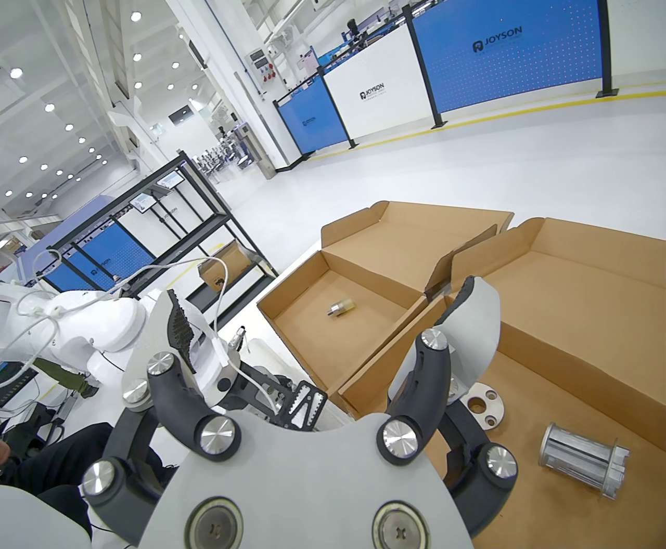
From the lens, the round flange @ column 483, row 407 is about 0.3 meters away.
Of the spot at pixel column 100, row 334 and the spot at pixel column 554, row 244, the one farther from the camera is the spot at pixel column 554, row 244.
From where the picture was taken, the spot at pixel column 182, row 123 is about 4.5 meters away.
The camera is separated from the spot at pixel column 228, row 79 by 3.2 meters.
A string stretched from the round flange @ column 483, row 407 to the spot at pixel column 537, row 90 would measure 3.2 meters.
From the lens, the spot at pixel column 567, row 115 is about 1.7 meters away.
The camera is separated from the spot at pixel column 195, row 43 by 2.9 meters.
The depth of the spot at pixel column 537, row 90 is 2.2 meters.
